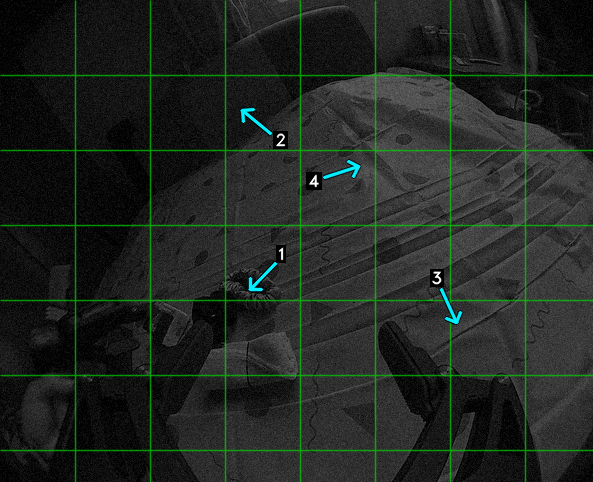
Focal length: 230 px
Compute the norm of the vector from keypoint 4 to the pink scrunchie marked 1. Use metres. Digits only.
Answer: 0.229
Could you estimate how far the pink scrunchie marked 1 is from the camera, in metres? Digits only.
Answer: 0.253
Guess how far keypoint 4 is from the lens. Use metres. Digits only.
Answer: 0.309
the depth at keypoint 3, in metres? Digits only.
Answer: 0.147
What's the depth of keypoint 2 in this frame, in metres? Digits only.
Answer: 0.698
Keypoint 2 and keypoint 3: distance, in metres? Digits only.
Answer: 0.880
